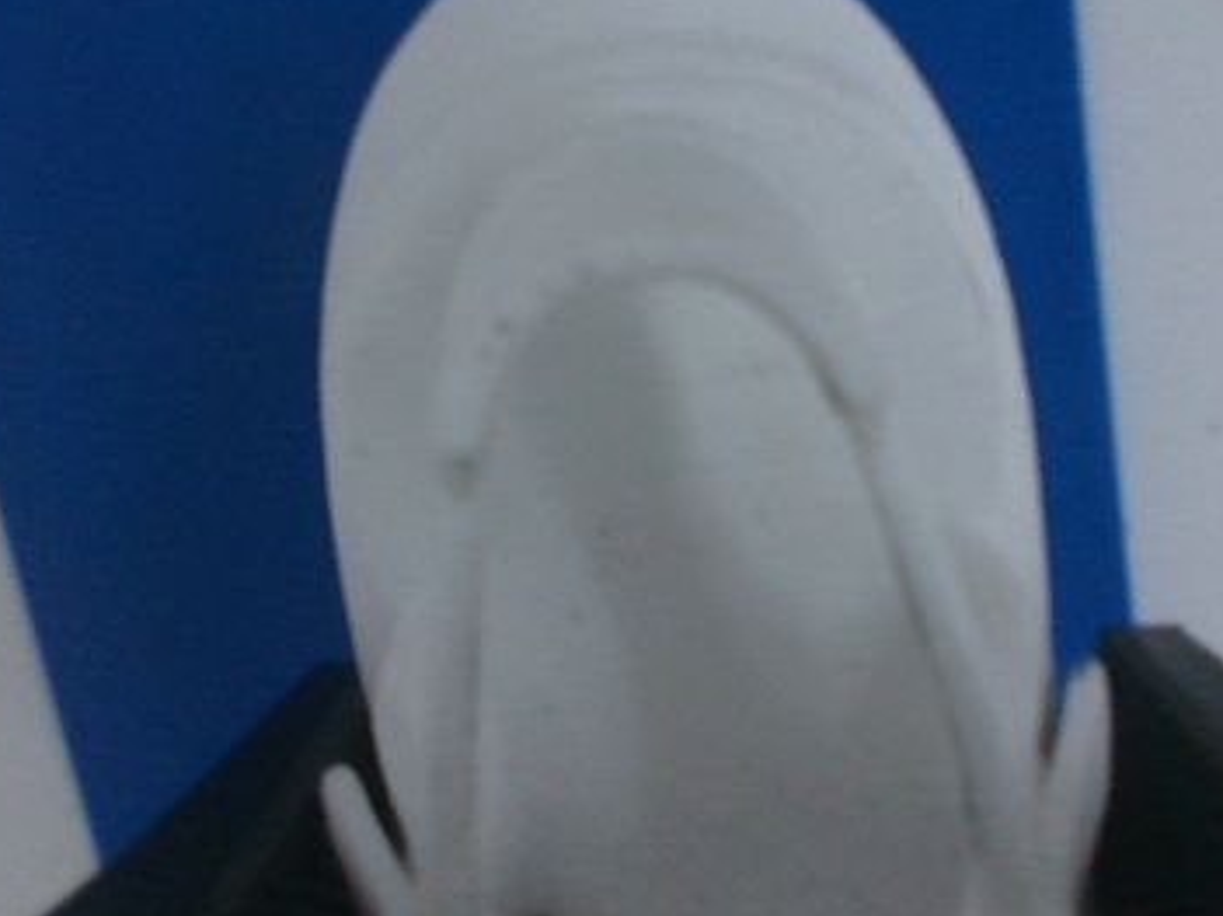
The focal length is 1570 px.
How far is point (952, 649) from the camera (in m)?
0.127
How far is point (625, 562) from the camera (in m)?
0.120
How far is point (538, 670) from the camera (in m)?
0.119
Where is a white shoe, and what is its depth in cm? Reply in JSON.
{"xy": [681, 405], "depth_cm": 12.3}
